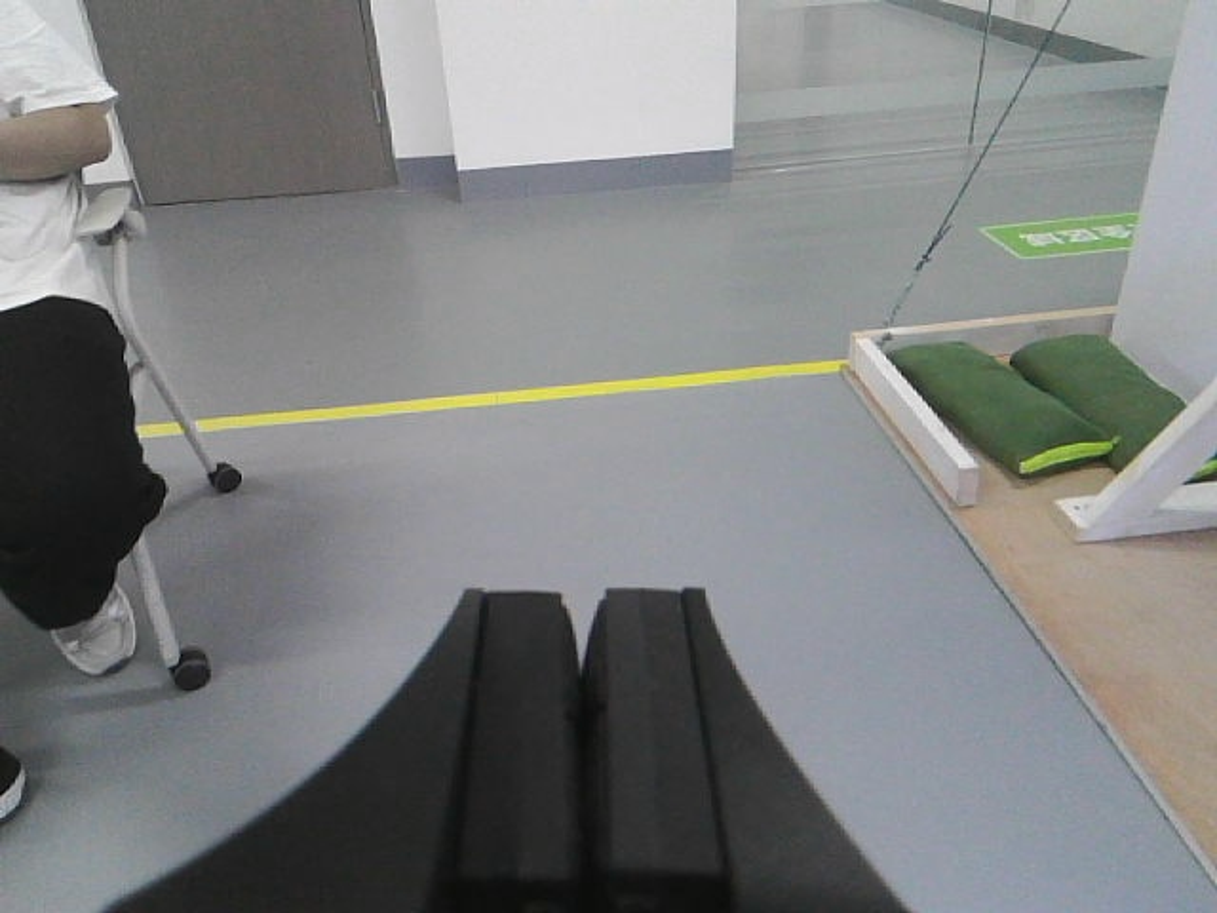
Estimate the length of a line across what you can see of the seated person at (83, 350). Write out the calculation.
True size ~ 85.8 cm
Edges: (83, 54), (83, 672)
Apparent size = 672 - 54 = 618 px
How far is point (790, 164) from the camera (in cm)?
341.0
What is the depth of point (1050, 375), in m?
1.829
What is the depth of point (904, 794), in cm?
113.5
